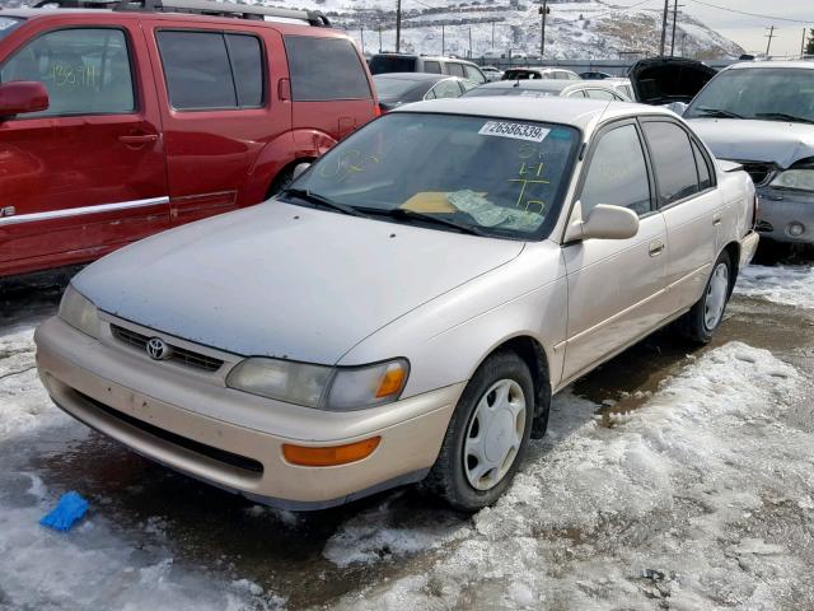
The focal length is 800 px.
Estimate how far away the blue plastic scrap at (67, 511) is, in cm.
292.2
